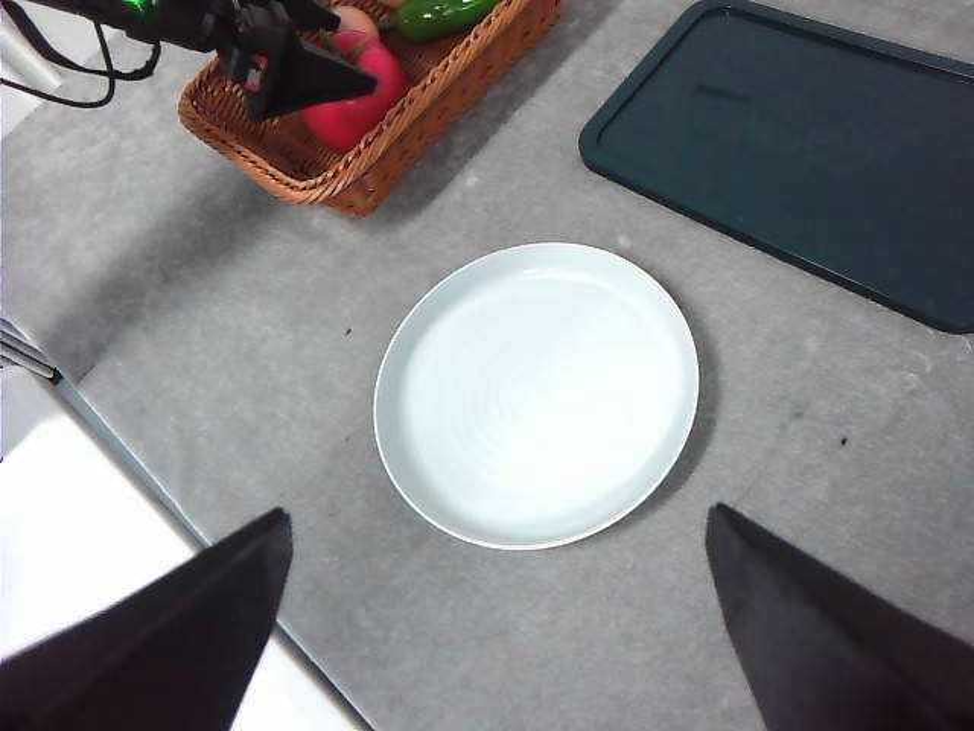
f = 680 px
Prompt: Gripper needs to face the dark tray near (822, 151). What's the shift across and up/down? Answer in a sentence.
Response: Getting the TCP in line with the dark tray takes 19.2 centimeters to the right and 4.1 centimeters up.

Prompt: Should the TCP slide left or right to align with the white plate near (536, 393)? Answer in a sentence.
Response: With respect to the fingers, the white plate is located on the right.

